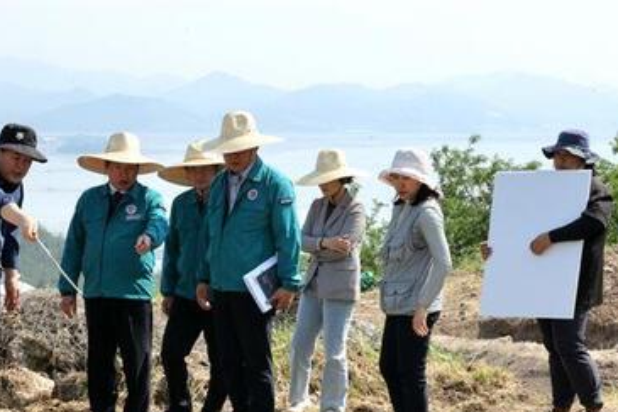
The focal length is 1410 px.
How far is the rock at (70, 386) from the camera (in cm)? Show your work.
Opposite edges: (53, 388), (87, 388)
True size ≈ 22.6 cm
Size in the image = 87 - 53 = 34 px
Depth = focal length · true size / size in the image = 1410 · 22.6 / 34 = 937.2 cm
